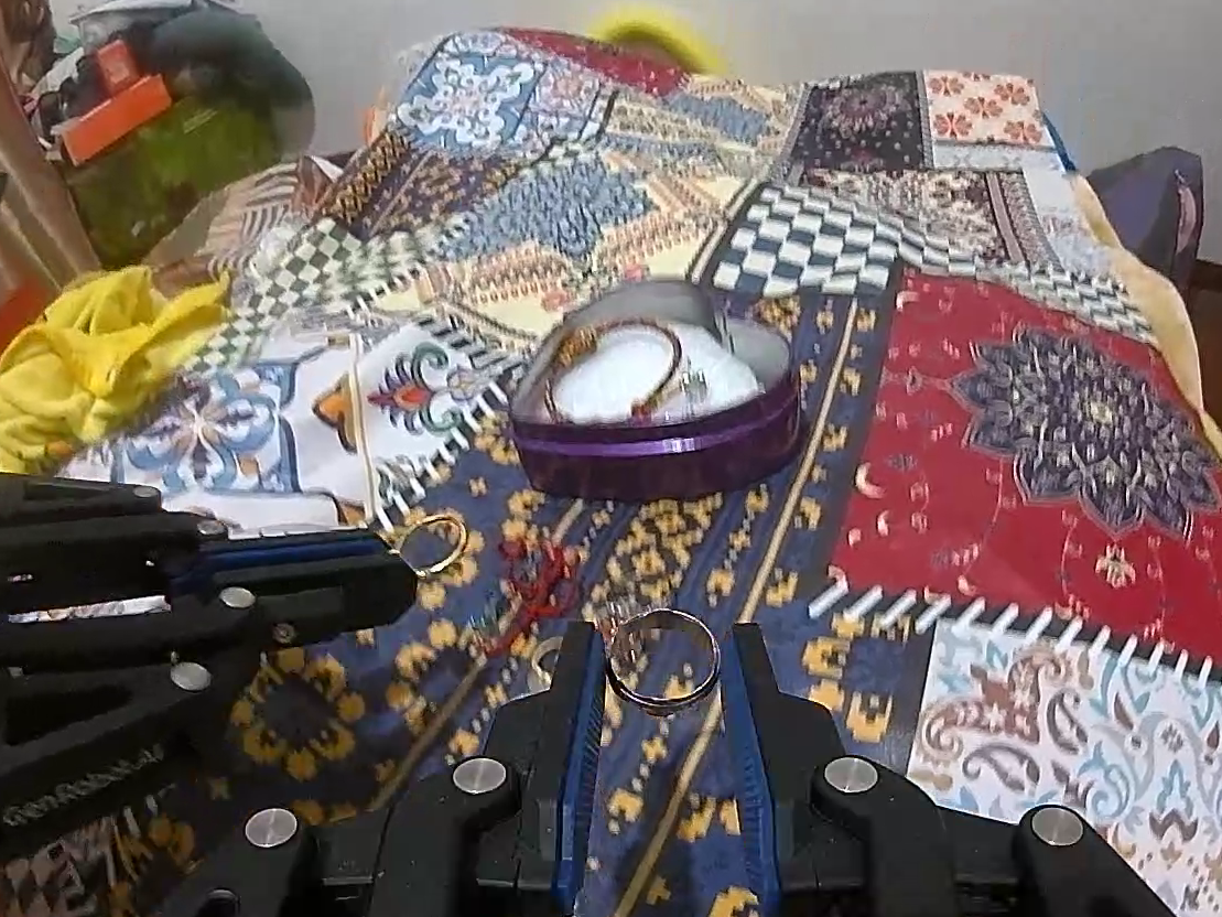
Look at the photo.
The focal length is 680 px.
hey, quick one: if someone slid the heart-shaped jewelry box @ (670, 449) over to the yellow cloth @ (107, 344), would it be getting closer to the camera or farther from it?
Farther
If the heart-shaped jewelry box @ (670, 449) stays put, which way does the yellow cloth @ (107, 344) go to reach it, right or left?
Right
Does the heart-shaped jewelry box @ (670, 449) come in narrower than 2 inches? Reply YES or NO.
NO
